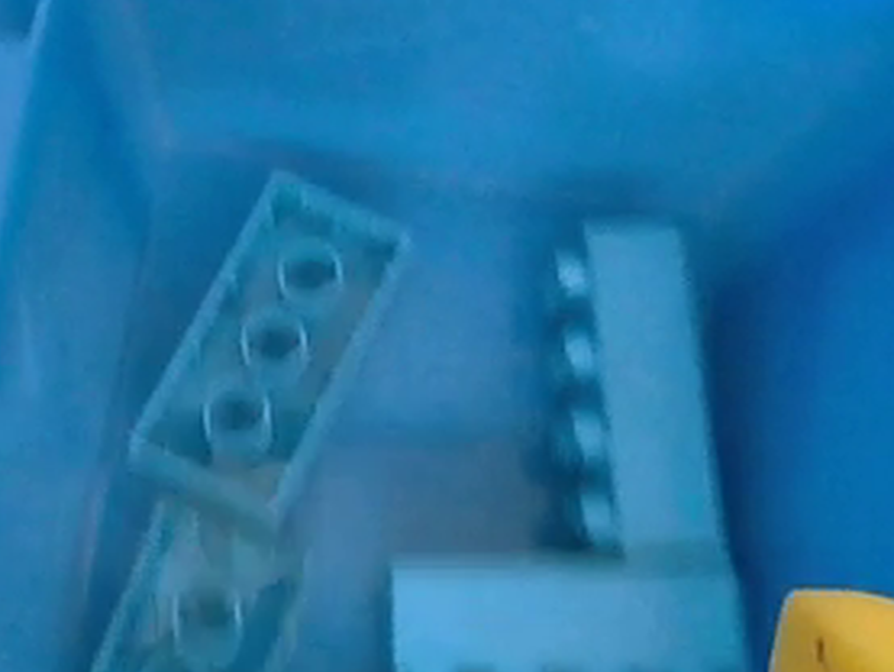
Given that the light blue lego at pixel <227, 428> won't move, must the bright blue bin at pixel <508, 46> go left or right to reach it?

left

Would the light blue lego at pixel <227, 428> turn out narrow enough for fingers spreading to 15 mm? (Y/N)

N

The light blue lego at pixel <227, 428> remains still. In the picture, must the bright blue bin at pixel <508, 46> travel down or up to get to it?

down

